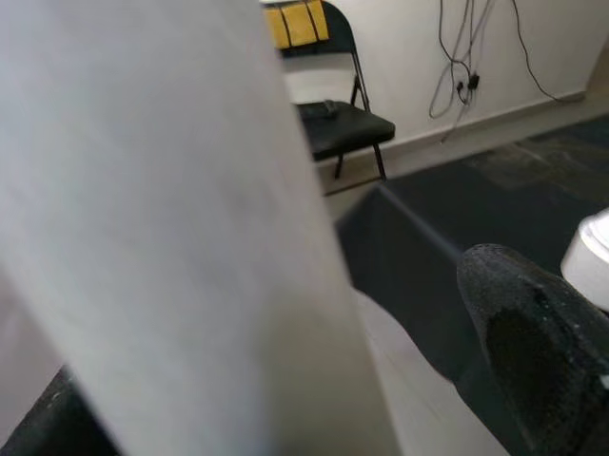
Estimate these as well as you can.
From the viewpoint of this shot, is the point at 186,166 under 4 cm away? no
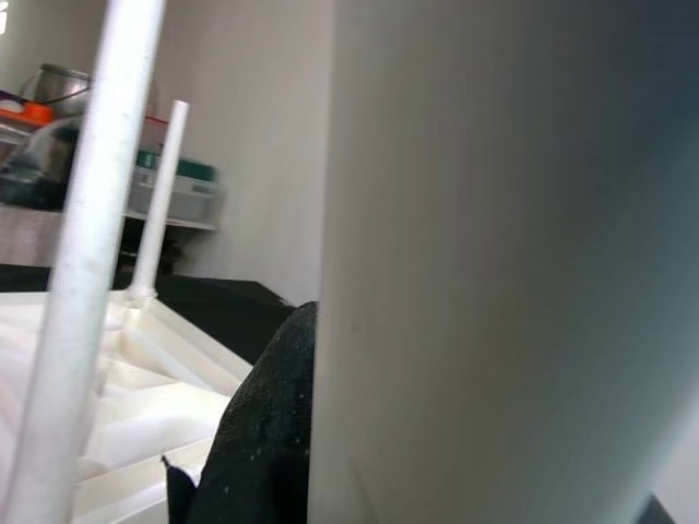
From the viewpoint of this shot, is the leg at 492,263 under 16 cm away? yes
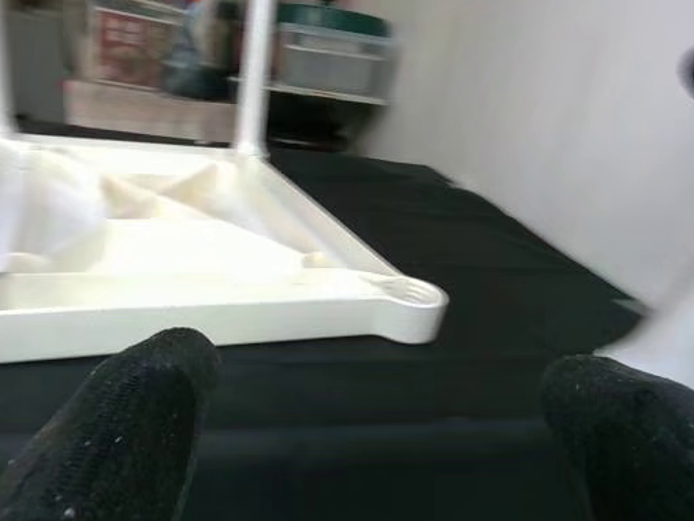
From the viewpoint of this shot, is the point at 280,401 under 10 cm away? no
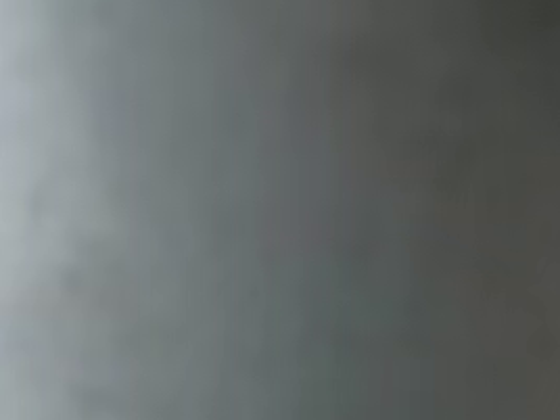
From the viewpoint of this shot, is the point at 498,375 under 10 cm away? yes
